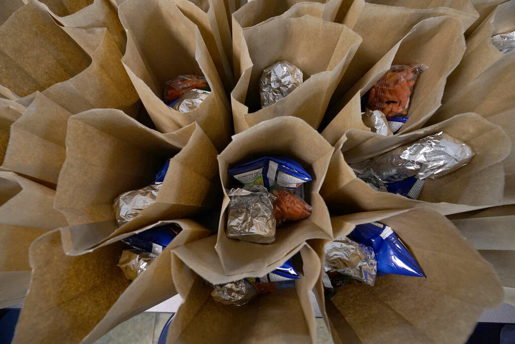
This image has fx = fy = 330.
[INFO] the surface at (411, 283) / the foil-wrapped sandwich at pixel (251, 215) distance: 26 cm
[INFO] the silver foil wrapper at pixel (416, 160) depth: 50 cm
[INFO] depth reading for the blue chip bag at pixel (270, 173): 50 cm
